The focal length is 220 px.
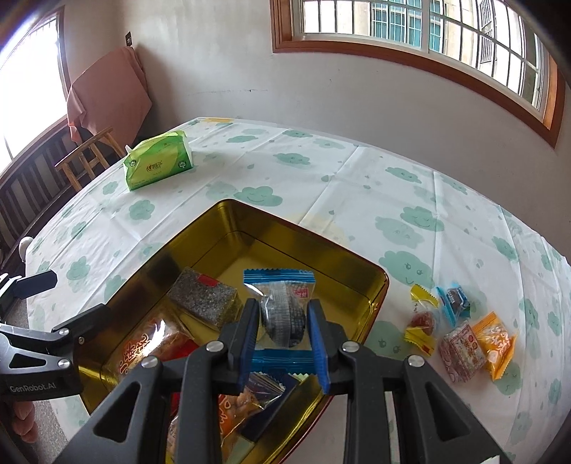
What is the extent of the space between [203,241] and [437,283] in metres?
0.254

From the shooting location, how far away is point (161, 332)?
0.142 m

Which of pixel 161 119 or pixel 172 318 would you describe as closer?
pixel 172 318

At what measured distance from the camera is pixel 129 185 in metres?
0.325

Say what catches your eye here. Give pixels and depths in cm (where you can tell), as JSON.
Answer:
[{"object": "snack packets", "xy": [460, 353]}, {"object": "gold tin", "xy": [228, 214], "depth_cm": 22.1}, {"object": "blue-wrapped dark snack", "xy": [282, 314], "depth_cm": 11.0}]

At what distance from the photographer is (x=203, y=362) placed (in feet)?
0.221

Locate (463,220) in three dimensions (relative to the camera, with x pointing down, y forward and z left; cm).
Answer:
(-4.2, 25.4, -28.4)

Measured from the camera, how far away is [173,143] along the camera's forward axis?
0.324m

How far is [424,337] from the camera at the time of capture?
14.1cm

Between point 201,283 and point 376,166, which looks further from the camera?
point 376,166

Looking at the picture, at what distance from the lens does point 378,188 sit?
0.985ft

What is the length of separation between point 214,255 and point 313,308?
0.154m

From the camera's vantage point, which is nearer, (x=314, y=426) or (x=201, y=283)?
(x=314, y=426)

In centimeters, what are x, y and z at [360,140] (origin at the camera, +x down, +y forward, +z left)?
(-53.7, 96.7, -40.4)

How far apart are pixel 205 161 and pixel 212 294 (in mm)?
306

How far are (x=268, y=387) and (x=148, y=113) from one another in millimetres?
2625

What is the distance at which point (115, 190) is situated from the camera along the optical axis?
354 mm

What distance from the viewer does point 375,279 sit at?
6.28 inches
